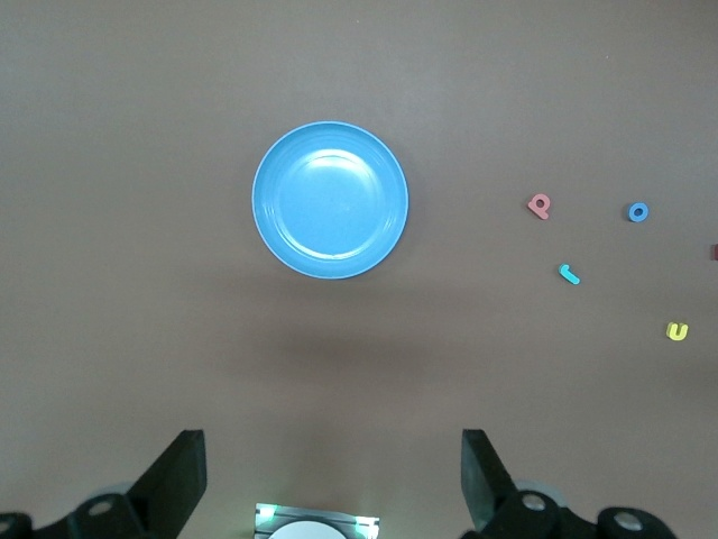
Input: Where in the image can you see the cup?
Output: not in this picture
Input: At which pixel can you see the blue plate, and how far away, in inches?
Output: x=330, y=201, 22in
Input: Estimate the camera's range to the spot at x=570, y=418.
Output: 25in
